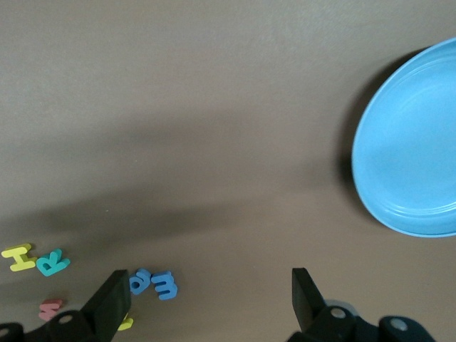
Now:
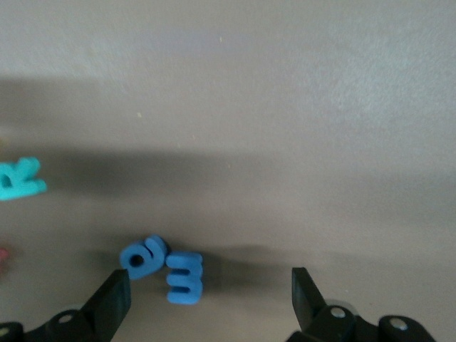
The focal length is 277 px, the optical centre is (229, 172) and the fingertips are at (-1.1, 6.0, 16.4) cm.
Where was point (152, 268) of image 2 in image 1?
[145, 287]
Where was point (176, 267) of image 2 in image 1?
[158, 282]
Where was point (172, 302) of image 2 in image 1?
[162, 299]
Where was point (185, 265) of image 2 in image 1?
[162, 279]
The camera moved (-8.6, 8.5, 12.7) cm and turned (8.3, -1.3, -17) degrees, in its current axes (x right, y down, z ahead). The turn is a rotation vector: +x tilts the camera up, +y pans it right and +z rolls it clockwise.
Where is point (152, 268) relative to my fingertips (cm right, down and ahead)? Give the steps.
In image 1: (145, 287)
Lens distortion: small
With the camera's turn undone = (145, 287) rotated by (-8.3, 1.3, 17) degrees = (109, 304)
Parallax in x = 109 − 152 = -43 px
Pixels from centre = 109 − 229 = -120 px
Depth = (focal length × move right − pixels from centre × move ahead) ÷ parallax = (277 × (-8.6) − (-120) × 12.7) ÷ (-43) = (-2382.2 − (-1524)) ÷ (-43) = -858.2 ÷ (-43) = 20.0 cm
Right of the camera ≈ -5.6 cm
Down from the camera ≈ 7.1 cm
Offset = (right, down, depth) − fingertips = (-5.6, 7.1, 20.0) − (-1.1, 6.0, 16.4) = (-4.5, 1.1, 3.6) cm
Between the fingers? no
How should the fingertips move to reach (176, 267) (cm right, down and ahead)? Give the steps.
In image 1: (158, 282)
Lens distortion: small
With the camera's turn undone = (158, 282) rotated by (-8.3, 1.3, 17) degrees = (123, 303)
Parallax in x = 123 − 176 = -53 px
Pixels from centre = 123 − 229 = -106 px
Depth = (focal length × move right − pixels from centre × move ahead) ÷ parallax = (277 × (-8.6) − (-106) × 12.7) ÷ (-53) = (-2382.2 − (-1346.2)) ÷ (-53) = -1036 ÷ (-53) = 19.5 cm
Right of the camera = (x − centre x) × depth ÷ focal length = (176 − 229) × 19.5 ÷ 277 = -3.7 cm
Down from the camera = (y − centre y) × depth ÷ focal length = (267 − 172) × 19.5 ÷ 277 = 6.7 cm
Offset = (right, down, depth) − fingertips = (-3.7, 6.7, 19.5) − (-1.1, 6.0, 16.4) = (-2.6, 0.7, 3.1) cm
Between the fingers? no
